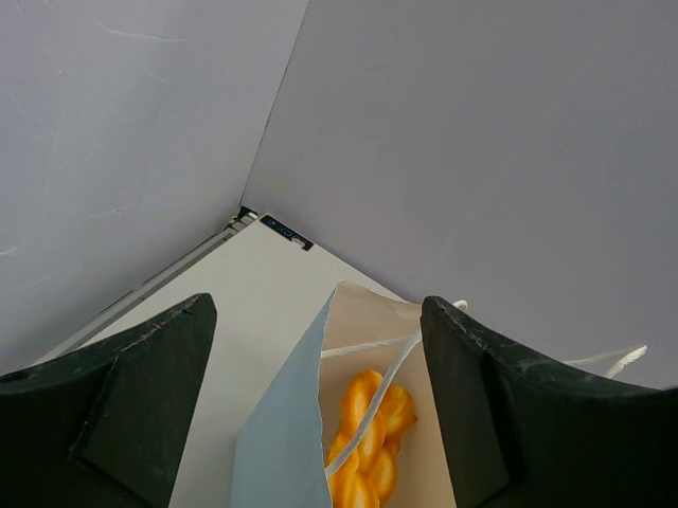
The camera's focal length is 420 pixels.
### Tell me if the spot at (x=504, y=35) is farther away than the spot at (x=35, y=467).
Yes

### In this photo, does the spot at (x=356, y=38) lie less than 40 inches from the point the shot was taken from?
Yes

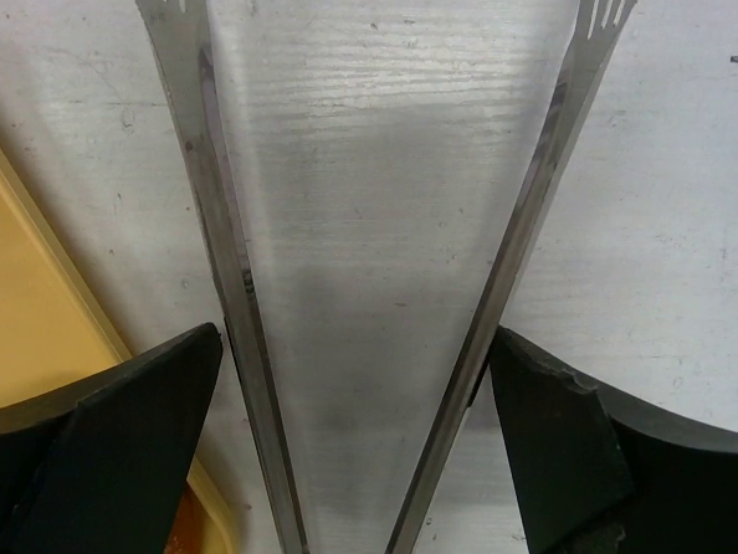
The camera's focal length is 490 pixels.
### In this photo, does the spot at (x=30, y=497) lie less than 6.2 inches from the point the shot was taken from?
Yes

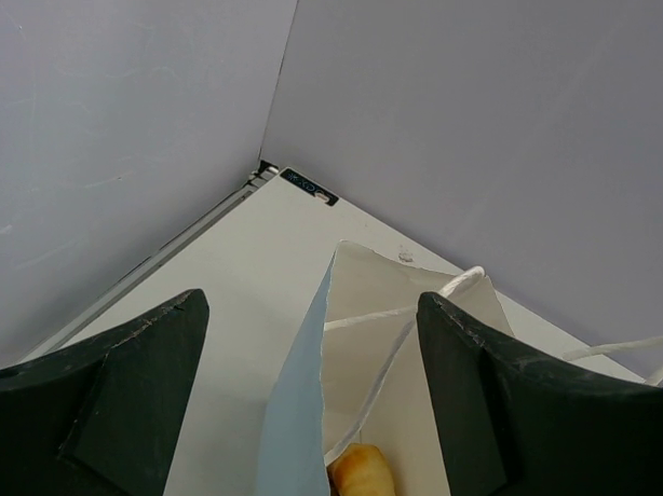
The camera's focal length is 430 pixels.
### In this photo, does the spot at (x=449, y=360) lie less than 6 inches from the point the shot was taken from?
Yes

